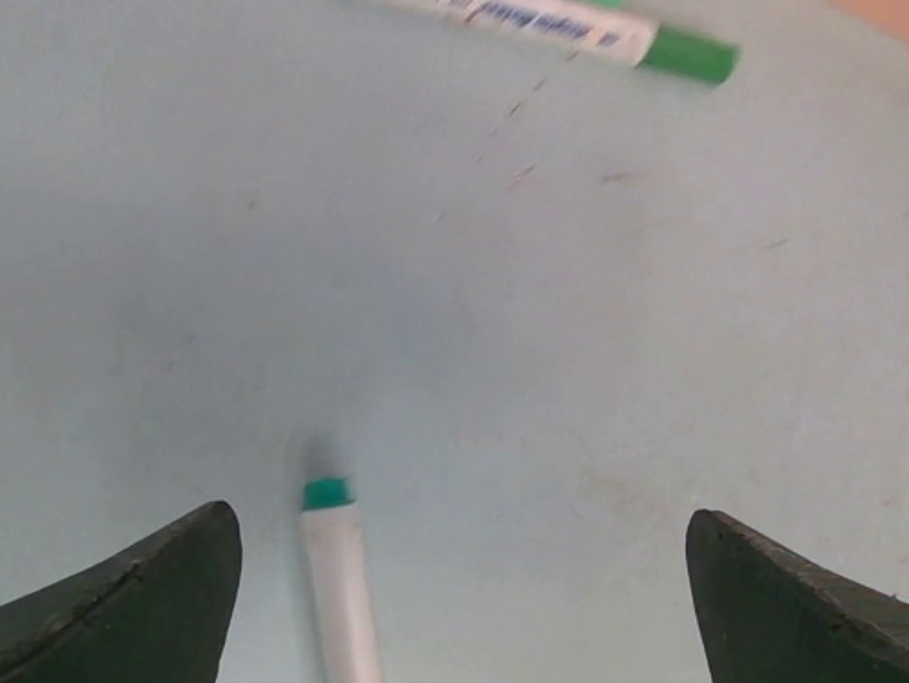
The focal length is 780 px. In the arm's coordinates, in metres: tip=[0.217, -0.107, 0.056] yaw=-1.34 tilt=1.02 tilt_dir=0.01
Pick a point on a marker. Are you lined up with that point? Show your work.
Marker: at (331, 522)
Where the gripper would land if lowered vertically: (390, 528)
Error right in the image ≈ -0.017 m
Error up in the image ≈ 0.002 m
Image right, in the arm's axes = (cos(yaw), sin(yaw)) = (cos(-1.34), sin(-1.34)) = (0.229, -0.973)
Image up, in the arm's axes = (-sin(yaw), cos(yaw)) = (0.973, 0.229)
Move = error right * image right + error up * image up = -0.017 * (0.229, -0.973) + 0.002 * (0.973, 0.229) = (-0.002, 0.017) m
Goal = tip + move = (0.217, -0.107) + (-0.002, 0.017) = (0.215, -0.090) m
Distance to move = sqrt((-0.002)^2 + 0.017^2) = 0.017 m
Lined up (within 0.02 m)? 0.017 < 0.02, so yes
